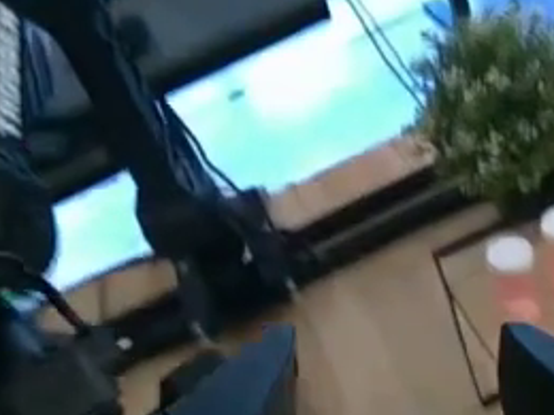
Please report the distance between the lens and the point at [431, 222]. I need it in mm. Just the number. -> 740
Let me check the distance from the point at [431, 222] to the point at [11, 26]. I need it in mm. Just the number. -> 458
Along the viewing direction, how far away is the point at [43, 396] (mm)? Just the number. -> 332
Compute the depth of the point at [354, 303] in camera coordinates. I need it in mm. Just the number. -> 693
Where along the depth axis is the point at [320, 262], counting from the camera (mm)? Just the number. -> 739
how far away is the point at [489, 173] from the camera in this shot
I need it in mm. Just the number. -> 577
